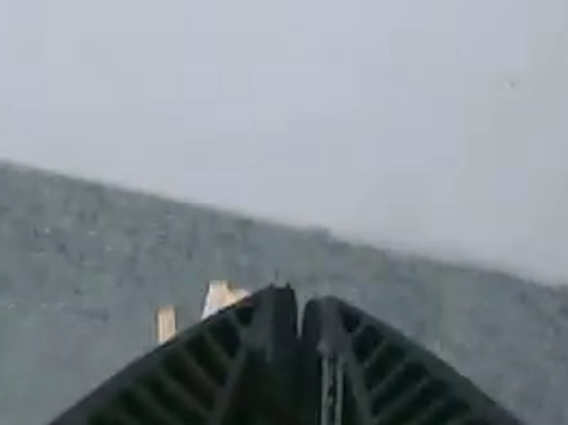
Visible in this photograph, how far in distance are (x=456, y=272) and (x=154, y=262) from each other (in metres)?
0.162

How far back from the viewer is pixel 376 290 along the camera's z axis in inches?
20.35

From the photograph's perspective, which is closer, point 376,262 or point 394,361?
point 394,361

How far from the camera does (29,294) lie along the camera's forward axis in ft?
1.608

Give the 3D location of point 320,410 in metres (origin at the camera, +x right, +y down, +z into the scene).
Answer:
(0.004, 0.024, 0.118)

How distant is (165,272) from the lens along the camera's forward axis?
1.666 ft

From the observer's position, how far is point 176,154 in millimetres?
535

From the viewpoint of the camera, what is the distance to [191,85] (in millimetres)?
499

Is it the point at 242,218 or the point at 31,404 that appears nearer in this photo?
the point at 31,404

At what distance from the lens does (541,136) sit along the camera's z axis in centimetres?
48.4

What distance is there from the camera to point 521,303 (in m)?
0.524

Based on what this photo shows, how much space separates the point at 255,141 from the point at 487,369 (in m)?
0.169

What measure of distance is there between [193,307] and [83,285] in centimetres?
5.5

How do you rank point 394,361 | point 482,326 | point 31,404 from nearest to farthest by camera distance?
point 394,361
point 31,404
point 482,326

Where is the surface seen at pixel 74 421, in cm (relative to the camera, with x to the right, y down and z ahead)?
(-2.0, 2.0, 10.0)

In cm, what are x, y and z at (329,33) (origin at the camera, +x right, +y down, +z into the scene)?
(2.1, -8.6, 46.1)

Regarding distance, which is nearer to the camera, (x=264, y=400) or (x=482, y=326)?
(x=264, y=400)

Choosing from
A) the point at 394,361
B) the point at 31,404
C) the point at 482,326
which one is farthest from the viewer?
the point at 482,326

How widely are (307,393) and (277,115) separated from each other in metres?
0.390

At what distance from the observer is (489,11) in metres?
0.435

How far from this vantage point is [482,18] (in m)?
0.439

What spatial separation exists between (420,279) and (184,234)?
128 mm

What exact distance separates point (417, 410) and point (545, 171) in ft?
1.366
